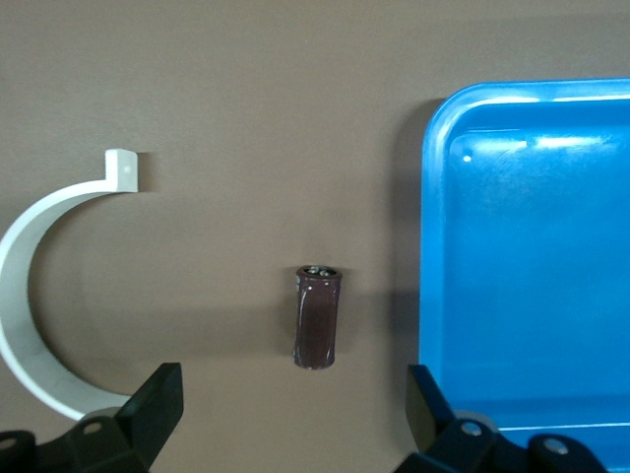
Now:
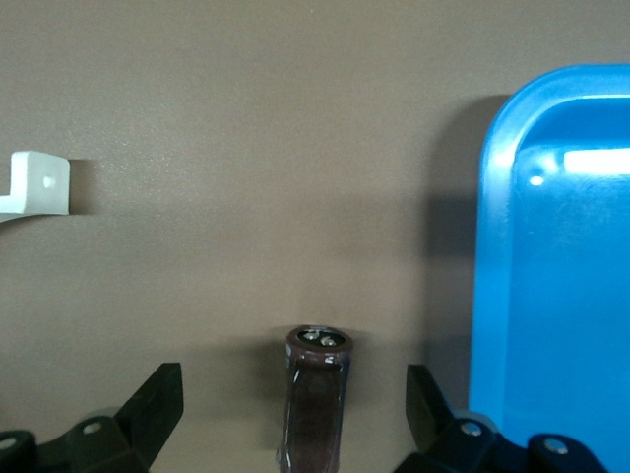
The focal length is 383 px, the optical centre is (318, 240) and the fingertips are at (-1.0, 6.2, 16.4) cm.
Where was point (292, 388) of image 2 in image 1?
[301, 304]
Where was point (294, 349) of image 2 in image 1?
[302, 278]
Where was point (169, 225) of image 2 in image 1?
[209, 197]
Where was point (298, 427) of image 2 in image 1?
[306, 330]
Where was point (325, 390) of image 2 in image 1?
[323, 304]
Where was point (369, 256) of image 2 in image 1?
[352, 215]
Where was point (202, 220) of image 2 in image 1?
[233, 193]
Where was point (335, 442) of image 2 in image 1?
[331, 341]
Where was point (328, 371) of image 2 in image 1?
[325, 291]
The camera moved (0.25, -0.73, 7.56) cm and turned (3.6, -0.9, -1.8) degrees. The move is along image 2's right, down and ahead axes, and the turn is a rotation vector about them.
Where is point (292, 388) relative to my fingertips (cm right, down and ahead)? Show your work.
Match in image 1: (301, 304)
Lens distortion: small
Without the rotation = (301, 304) rotated by (-3.6, 0.9, 1.8) degrees = (304, 328)
Shift in y = 328 − 388 = -60 px
Pixels from centre = 328 − 240 = 88 px
Depth = (focal length × move down − pixels from centre × move ahead) ÷ shift = (383 × (-0.73) − 88 × 7.56) ÷ (-60) = (-279.59 − 665.28) ÷ (-60) = -944.87 ÷ (-60) = 15.7 cm
Right of the camera = (x − centre x) × depth ÷ focal length = (292 − 318) × 15.7 ÷ 383 = -1.1 cm
Down from the camera = (y − centre y) × depth ÷ focal length = (388 − 240) × 15.7 ÷ 383 = 6.1 cm
Offset = (right, down, depth) − fingertips = (-1.1, 6.1, 15.7) − (-1.0, 6.2, 16.4) = (-0.1, -0.1, -0.7) cm
Would closing now pinch that exact spot? yes
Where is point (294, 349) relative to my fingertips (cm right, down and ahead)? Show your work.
Match in image 1: (302, 278)
Lens distortion: small
Without the rotation = (302, 278) rotated by (-3.6, 0.9, 1.8) degrees = (306, 302)
Shift in y = 302 − 349 = -47 px
Pixels from centre = 302 − 240 = 62 px
Depth = (focal length × move down − pixels from centre × move ahead) ÷ shift = (383 × (-0.73) − 62 × 7.56) ÷ (-47) = (-279.59 − 468.72) ÷ (-47) = -748.31 ÷ (-47) = 15.9 cm
Right of the camera = (x − centre x) × depth ÷ focal length = (294 − 318) × 15.9 ÷ 383 = -1.0 cm
Down from the camera = (y − centre y) × depth ÷ focal length = (349 − 240) × 15.9 ÷ 383 = 4.5 cm
Offset = (right, down, depth) − fingertips = (-1.0, 4.5, 15.9) − (-1.0, 6.2, 16.4) = (0.0, -1.7, -0.5) cm
Would closing now pinch that exact spot? maybe
